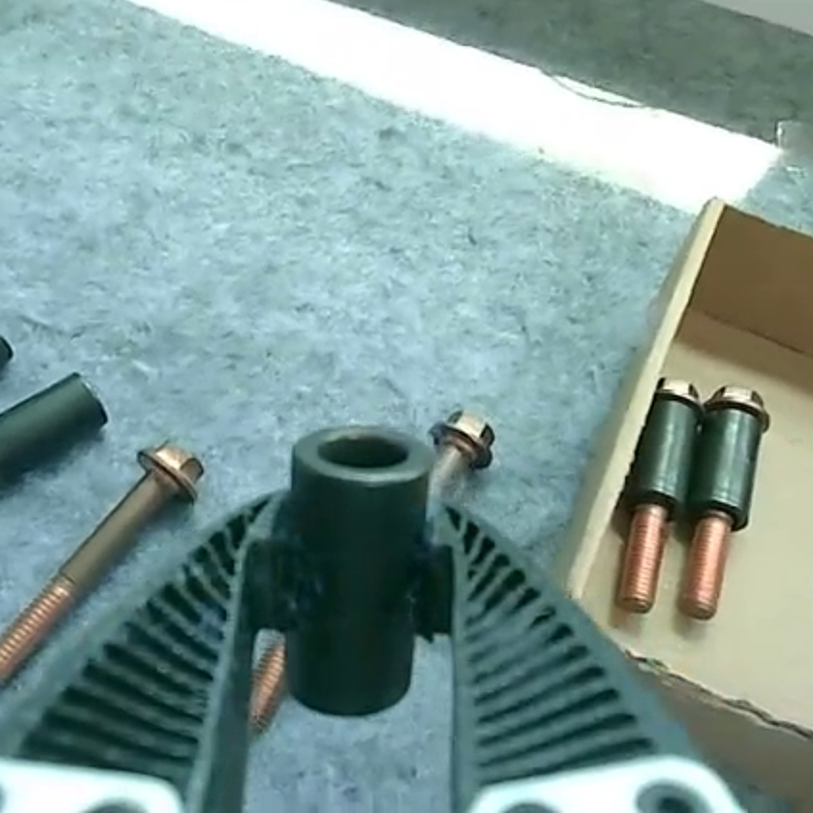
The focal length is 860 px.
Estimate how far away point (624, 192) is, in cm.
35.2
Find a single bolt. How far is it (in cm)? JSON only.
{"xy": [94, 555], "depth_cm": 22.9}
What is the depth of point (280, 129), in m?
0.352
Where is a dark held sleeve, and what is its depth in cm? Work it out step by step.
Location: (363, 555)
Edges: (332, 714), (362, 426)
Apparent span = sqrt((362 - 332)^2 + (714 - 426)^2) = 290 px
Physical span ≈ 3.7 cm
Depth = focal length * physical span / apparent span = 860 * 3.7 / 290 = 11.0 cm
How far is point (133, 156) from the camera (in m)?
0.331
